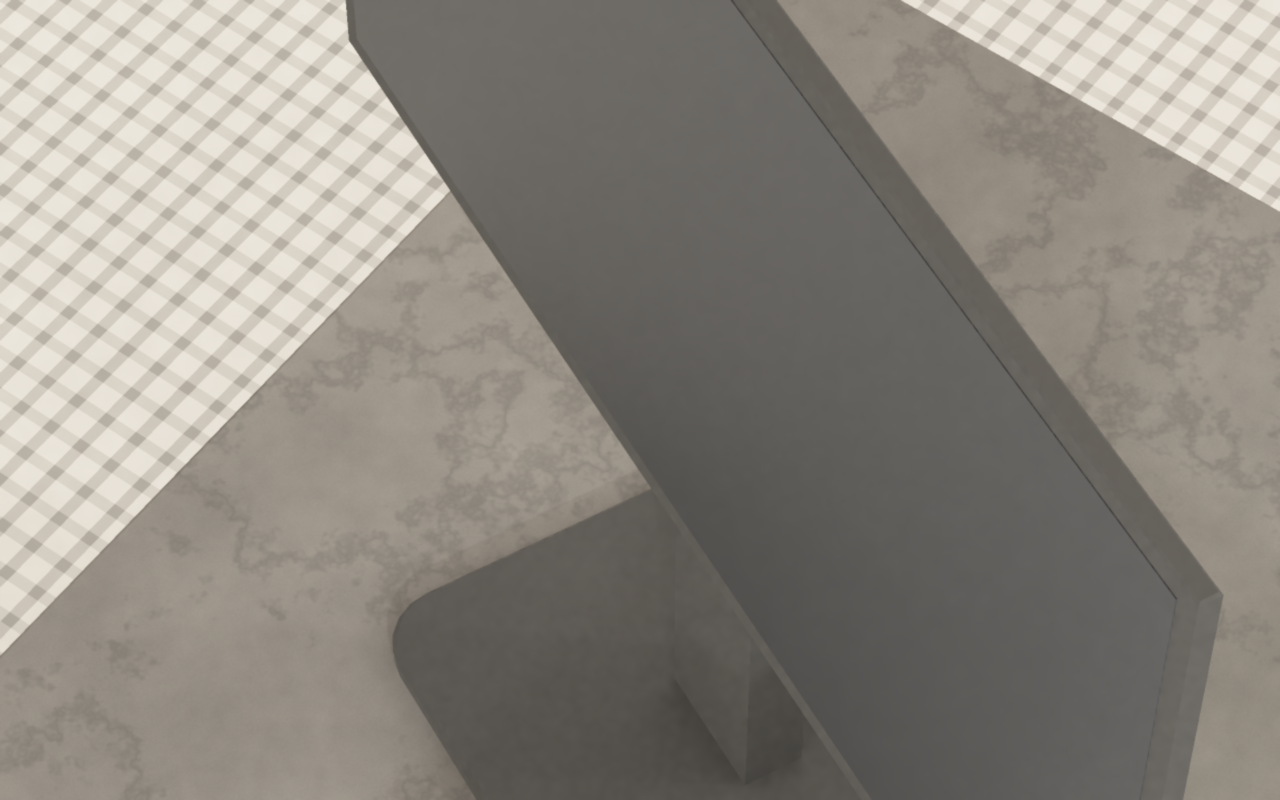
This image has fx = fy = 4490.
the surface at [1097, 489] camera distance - 123 cm
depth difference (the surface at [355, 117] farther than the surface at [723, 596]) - 108 cm
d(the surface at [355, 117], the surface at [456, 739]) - 104 cm
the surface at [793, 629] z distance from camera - 154 cm
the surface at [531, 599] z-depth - 176 cm
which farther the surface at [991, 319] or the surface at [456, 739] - the surface at [456, 739]
